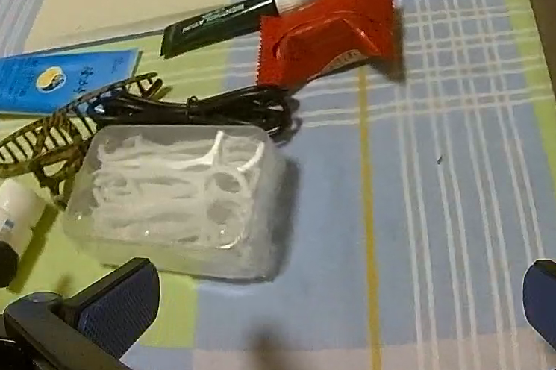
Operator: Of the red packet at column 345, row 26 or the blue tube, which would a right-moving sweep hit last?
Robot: the red packet
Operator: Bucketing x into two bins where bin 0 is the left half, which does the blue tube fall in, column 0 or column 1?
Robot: column 0
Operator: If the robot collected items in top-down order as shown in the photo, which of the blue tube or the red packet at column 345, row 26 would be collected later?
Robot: the blue tube
